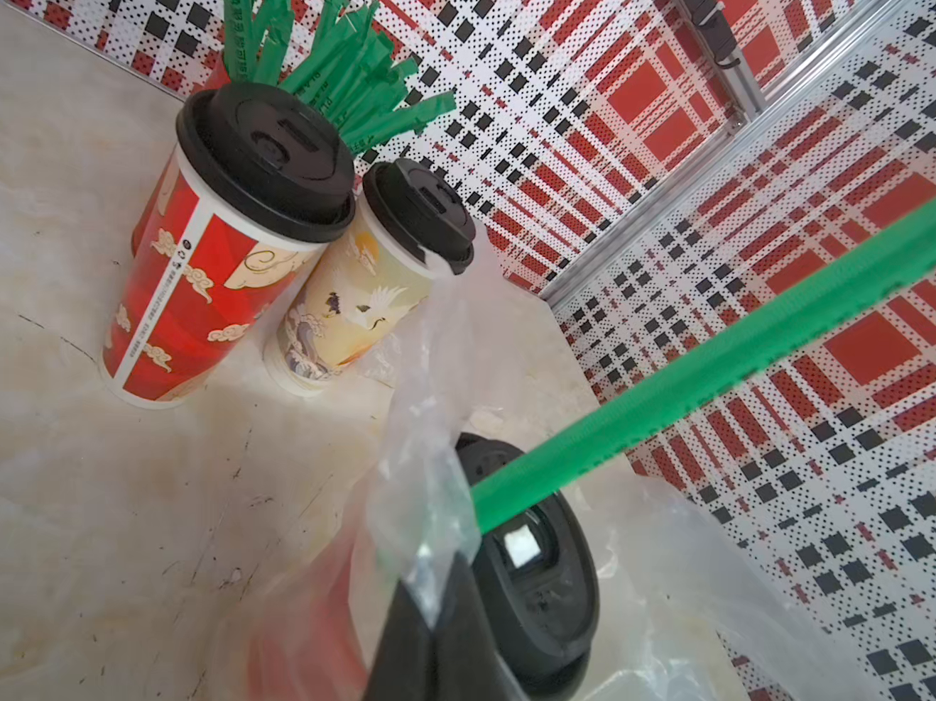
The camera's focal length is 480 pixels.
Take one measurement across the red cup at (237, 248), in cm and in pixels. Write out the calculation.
Physical size: about 17.6 cm
Edge pixels: (189, 393), (289, 95)
Apparent size = sqrt((289 - 189)^2 + (393 - 95)^2) = 314 px
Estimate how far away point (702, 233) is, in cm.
81.4
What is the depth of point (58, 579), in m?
0.220
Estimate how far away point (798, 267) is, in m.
0.698
